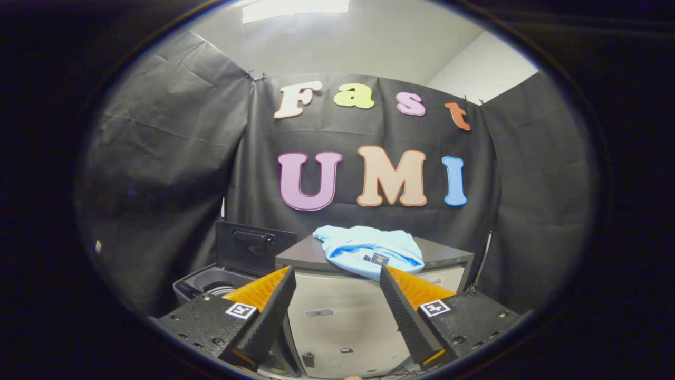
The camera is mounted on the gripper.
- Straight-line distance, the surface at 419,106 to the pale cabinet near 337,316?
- I get 113.2 centimeters.
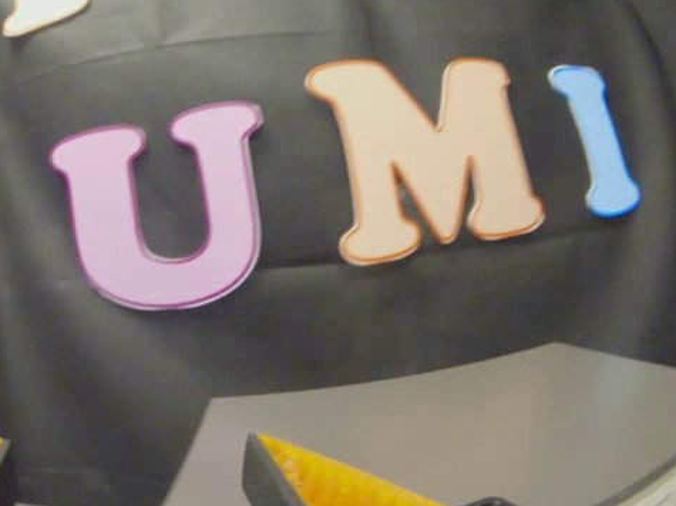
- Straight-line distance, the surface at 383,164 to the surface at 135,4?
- I get 32.8 centimeters.
